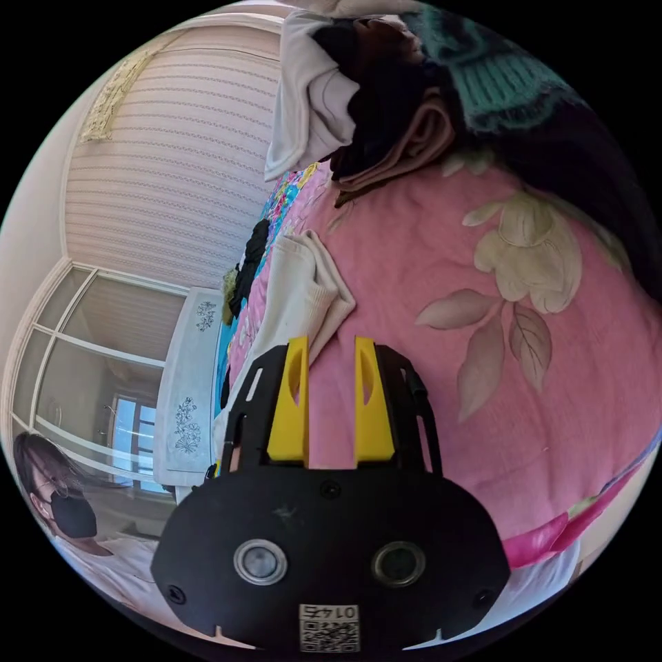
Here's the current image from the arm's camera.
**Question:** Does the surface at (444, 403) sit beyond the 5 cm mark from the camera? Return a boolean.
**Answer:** True

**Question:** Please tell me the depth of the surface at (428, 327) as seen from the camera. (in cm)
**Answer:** 12.3 cm.

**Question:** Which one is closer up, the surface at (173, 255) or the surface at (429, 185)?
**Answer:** The surface at (429, 185).

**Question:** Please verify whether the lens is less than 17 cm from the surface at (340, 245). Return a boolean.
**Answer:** False

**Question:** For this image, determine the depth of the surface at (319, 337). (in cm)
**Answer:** 20.2 cm.

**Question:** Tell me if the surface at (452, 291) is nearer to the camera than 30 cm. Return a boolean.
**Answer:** True

